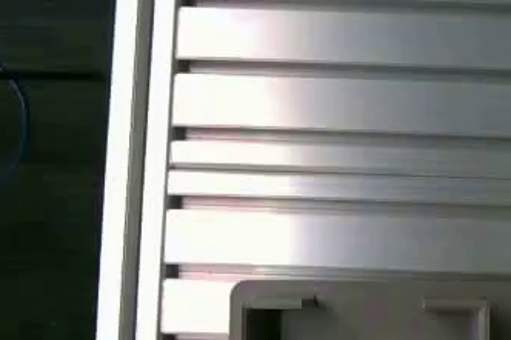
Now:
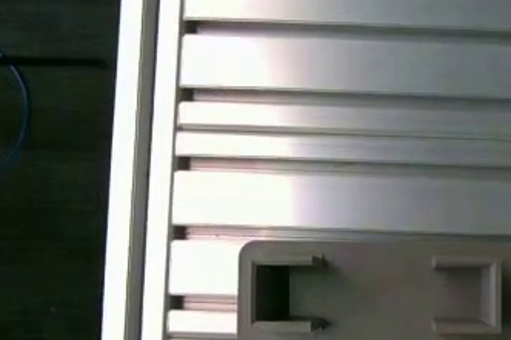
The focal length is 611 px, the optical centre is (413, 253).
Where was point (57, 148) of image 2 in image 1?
[56, 162]
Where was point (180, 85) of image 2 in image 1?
[173, 124]
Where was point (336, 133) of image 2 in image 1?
[330, 171]
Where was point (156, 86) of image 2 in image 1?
[148, 126]
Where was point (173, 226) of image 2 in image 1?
[165, 265]
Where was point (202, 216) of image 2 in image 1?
[195, 254]
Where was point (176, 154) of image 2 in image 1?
[168, 193]
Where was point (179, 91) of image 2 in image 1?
[171, 130]
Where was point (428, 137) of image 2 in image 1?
[420, 176]
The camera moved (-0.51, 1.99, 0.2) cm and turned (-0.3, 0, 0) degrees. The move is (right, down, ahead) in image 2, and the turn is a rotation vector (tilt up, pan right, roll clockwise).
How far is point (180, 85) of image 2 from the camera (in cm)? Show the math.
In image 1: (173, 124)
Lens distortion: small
Without the rotation = (173, 124) rotated by (0.3, 0, 0) degrees = (173, 121)
Shift in y = 121 - 85 = 36 px
Pixels from centre = 121 - 253 = -132 px
Depth = (focal length × move down - pixels from centre × move ahead) / shift = (611 × 1.99 - (-132) × 0.2) / 36 = (1215.89 - (-26.4)) / 36 = 1242.29 / 36 = 34.5 cm
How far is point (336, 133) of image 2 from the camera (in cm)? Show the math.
In image 1: (330, 171)
Lens distortion: small
Without the rotation = (330, 171) rotated by (0.3, 0, 0) degrees = (330, 168)
Shift in y = 168 - 133 = 35 px
Pixels from centre = 168 - 253 = -85 px
Depth = (focal length × move down - pixels from centre × move ahead) / shift = (611 × 1.99 - (-85) × 0.2) / 35 = (1215.89 - (-17)) / 35 = 1232.89 / 35 = 35.2 cm
